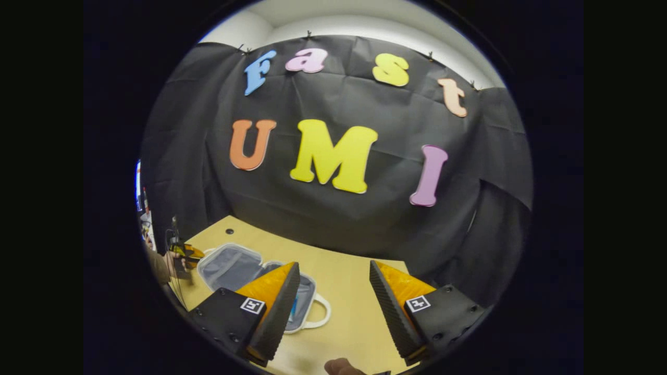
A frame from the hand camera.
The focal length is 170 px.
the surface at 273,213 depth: 79.7 centimeters
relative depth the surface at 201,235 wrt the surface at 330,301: 15.1 centimeters
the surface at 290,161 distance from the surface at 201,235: 65.4 centimeters
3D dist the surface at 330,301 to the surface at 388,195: 53.1 centimeters
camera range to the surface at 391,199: 66.6 centimeters
